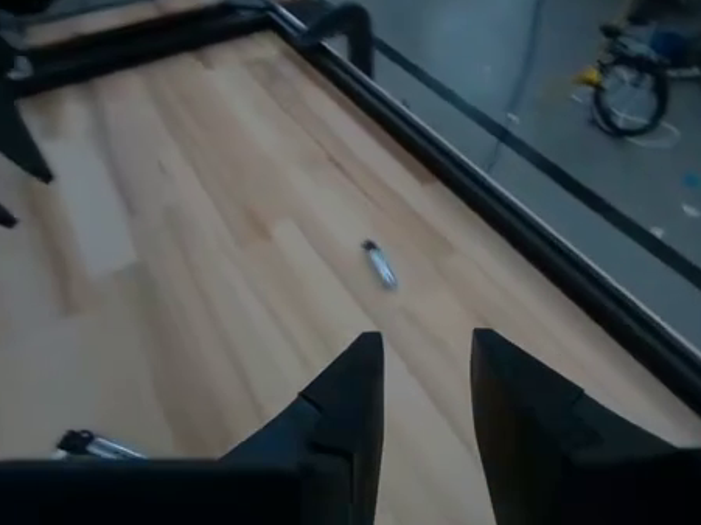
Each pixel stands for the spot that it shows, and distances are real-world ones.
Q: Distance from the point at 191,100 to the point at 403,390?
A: About 39.9 centimeters.
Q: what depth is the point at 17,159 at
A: About 17.9 centimeters.
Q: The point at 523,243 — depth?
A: About 38.3 centimeters.
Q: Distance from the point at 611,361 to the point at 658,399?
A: About 3.4 centimeters.
